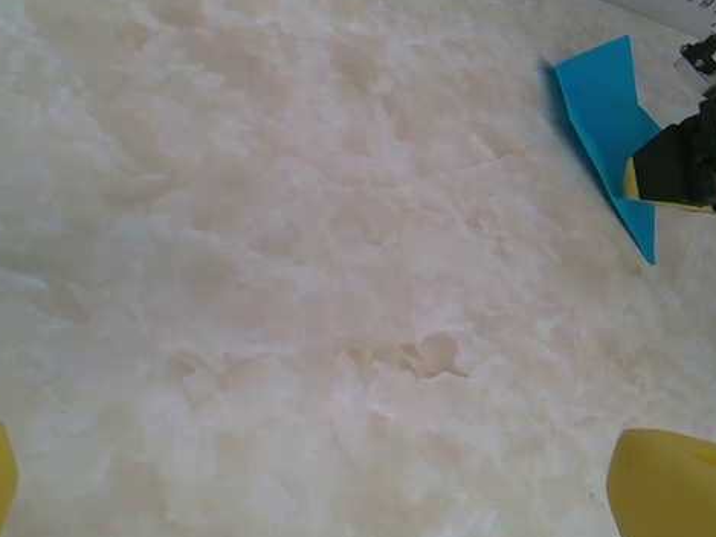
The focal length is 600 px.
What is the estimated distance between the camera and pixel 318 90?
40.5 centimetres

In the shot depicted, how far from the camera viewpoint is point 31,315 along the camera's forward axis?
0.862ft

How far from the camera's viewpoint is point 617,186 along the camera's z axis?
0.496 m

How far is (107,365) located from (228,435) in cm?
6.5

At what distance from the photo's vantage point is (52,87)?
31.2cm

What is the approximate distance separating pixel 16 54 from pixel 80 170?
0.262 ft

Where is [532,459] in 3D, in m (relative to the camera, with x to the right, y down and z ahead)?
(0.100, 0.110, 0.362)

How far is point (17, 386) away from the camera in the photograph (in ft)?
0.818

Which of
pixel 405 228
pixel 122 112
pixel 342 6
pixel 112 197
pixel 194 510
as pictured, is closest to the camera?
pixel 194 510

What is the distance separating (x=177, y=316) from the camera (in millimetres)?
296

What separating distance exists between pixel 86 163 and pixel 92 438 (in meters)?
0.141

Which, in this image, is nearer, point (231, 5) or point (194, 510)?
point (194, 510)

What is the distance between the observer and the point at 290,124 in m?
0.381

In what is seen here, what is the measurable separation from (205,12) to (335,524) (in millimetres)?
321

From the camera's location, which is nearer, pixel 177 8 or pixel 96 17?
pixel 96 17

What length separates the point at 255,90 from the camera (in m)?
0.379

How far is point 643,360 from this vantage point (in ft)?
1.454

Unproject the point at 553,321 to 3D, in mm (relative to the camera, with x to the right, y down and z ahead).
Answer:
(130, 35, 418)

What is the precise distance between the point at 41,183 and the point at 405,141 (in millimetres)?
240

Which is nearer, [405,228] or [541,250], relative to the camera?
[405,228]

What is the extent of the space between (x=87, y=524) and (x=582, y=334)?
12.84 inches

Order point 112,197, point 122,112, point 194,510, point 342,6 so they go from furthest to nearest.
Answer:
point 342,6
point 122,112
point 112,197
point 194,510

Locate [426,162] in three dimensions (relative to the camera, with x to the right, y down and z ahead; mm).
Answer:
(48, -75, 424)
